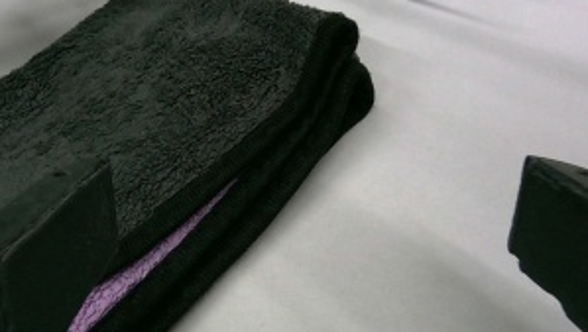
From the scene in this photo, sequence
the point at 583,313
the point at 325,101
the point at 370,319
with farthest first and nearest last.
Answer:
the point at 325,101, the point at 370,319, the point at 583,313

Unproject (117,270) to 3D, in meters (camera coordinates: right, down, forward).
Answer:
(-0.056, 0.033, 0.133)

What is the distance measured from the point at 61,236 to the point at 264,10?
0.442 ft

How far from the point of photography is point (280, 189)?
149mm

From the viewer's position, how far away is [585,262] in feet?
0.250

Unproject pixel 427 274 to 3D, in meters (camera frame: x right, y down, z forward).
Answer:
(0.039, 0.032, 0.131)

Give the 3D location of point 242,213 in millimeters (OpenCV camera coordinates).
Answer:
(-18, 16, 145)

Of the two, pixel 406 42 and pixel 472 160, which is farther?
pixel 406 42

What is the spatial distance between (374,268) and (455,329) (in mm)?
27

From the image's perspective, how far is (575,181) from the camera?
3.07 inches

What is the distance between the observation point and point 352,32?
0.481ft

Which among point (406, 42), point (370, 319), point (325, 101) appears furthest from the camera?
point (406, 42)

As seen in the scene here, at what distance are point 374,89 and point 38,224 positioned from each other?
0.135 m

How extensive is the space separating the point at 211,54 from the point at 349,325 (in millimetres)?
116

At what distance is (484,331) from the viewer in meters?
0.120

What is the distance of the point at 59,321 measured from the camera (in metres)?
0.070

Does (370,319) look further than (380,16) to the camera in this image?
No

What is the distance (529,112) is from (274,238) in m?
0.099

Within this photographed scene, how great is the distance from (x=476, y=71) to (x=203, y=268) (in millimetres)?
124

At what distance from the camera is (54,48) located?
0.200m

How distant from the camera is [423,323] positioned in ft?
0.407

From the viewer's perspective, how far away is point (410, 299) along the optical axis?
0.128 meters

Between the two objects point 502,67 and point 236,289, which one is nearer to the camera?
point 236,289
